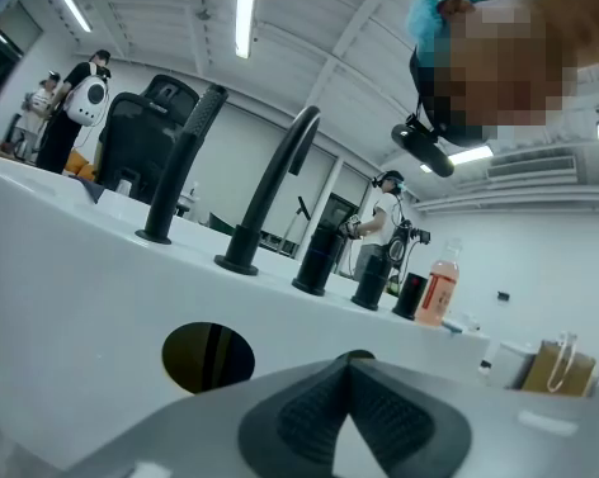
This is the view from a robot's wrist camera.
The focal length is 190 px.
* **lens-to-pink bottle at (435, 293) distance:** 0.30 meters
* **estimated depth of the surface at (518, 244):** 1.63 meters
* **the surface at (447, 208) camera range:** 3.12 meters
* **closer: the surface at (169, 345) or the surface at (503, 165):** The surface at (169, 345)
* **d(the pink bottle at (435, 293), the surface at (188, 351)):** 0.42 meters
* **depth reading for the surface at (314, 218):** 3.34 meters
